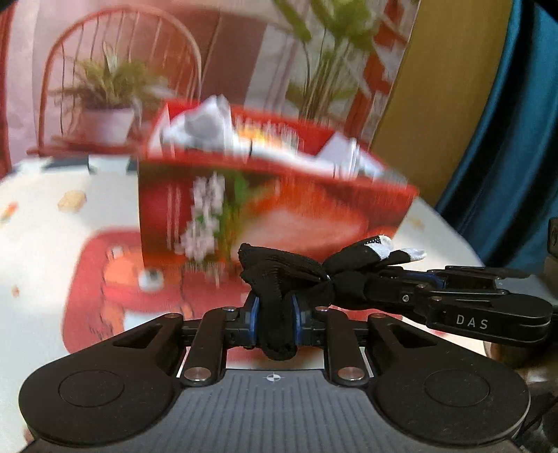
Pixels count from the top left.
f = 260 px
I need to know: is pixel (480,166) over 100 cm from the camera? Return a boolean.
false
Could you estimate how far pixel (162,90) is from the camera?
Around 48.4 cm.
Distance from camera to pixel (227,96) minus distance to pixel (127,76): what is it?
That's about 11.4 cm.
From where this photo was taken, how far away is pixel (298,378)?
5.9 cm.
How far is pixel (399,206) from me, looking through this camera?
The camera is 29.3 cm from pixel (399,206).
